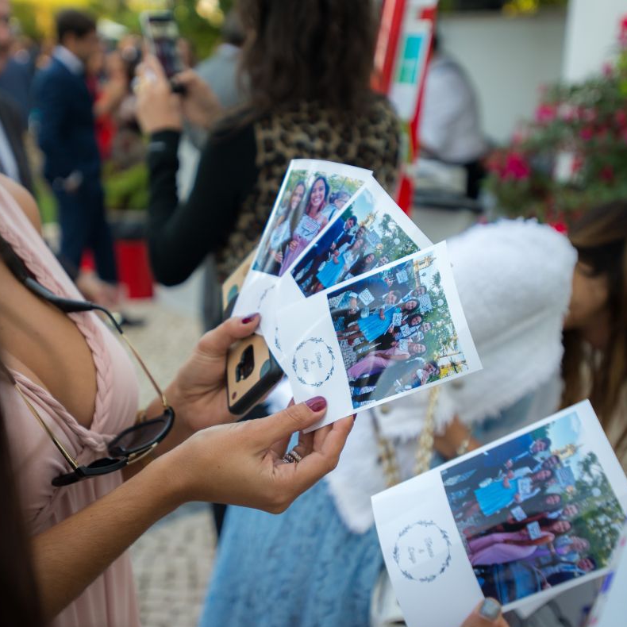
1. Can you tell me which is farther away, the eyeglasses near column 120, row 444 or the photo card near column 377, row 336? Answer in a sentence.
I'd go with the eyeglasses.
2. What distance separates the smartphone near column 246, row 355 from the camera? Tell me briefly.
Approximately 77.7 centimeters.
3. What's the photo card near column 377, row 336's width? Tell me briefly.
Probably around 9.9 centimeters.
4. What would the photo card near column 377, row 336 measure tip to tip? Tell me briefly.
About 14.6 centimeters, I think.
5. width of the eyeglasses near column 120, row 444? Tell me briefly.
Looks like 14.3 centimeters.
